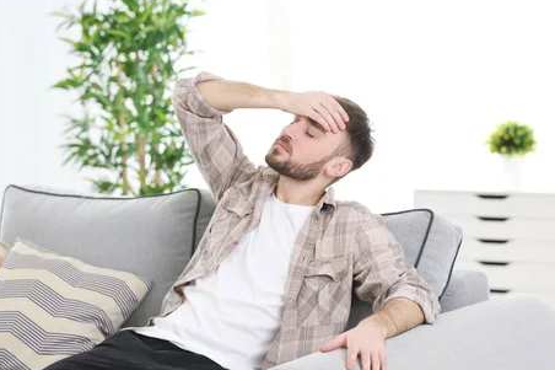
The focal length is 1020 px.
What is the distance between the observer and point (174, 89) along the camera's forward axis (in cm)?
253

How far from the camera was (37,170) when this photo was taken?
4.94 meters

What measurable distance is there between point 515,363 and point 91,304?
1.08m

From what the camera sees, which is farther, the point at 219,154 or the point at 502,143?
the point at 502,143

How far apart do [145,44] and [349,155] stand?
187cm

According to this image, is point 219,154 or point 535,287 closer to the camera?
point 219,154

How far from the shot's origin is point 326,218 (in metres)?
2.39

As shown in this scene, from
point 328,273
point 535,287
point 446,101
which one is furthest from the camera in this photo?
point 446,101

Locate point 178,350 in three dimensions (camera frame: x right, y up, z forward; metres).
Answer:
(-0.22, -0.37, 2.26)

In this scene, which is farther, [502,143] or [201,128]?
[502,143]

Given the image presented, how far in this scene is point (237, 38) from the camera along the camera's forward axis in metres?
5.43

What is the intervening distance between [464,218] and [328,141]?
205cm

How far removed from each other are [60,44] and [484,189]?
2.19 metres

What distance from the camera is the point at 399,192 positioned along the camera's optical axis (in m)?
5.23

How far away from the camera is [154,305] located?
2688mm

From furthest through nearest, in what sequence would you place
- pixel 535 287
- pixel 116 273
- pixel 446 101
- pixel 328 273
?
1. pixel 446 101
2. pixel 535 287
3. pixel 116 273
4. pixel 328 273

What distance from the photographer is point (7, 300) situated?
265 centimetres

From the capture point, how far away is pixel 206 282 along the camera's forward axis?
238 cm

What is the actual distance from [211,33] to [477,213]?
1883 mm

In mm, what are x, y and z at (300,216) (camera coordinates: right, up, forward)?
(54, -76, 2409)

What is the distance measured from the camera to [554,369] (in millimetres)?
2305

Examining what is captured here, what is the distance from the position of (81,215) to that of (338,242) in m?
0.88

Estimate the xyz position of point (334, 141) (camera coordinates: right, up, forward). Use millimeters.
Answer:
(135, 102, 2414)
